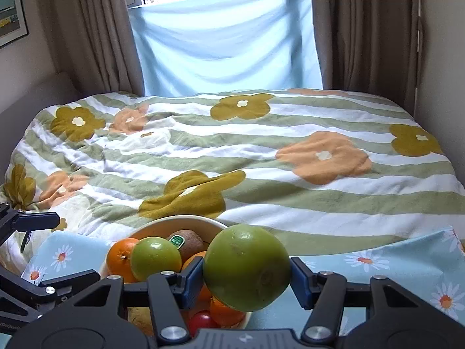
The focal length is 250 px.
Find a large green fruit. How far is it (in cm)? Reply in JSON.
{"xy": [246, 263], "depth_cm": 11.6}
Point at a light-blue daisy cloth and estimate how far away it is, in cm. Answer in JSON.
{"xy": [430, 264], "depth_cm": 25.0}
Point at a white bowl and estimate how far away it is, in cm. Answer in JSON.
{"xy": [206, 227], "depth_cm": 30.2}
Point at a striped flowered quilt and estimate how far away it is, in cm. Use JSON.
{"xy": [338, 172], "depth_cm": 64.6}
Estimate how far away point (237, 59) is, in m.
1.27
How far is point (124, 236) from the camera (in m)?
0.57
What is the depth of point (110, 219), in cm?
64.5
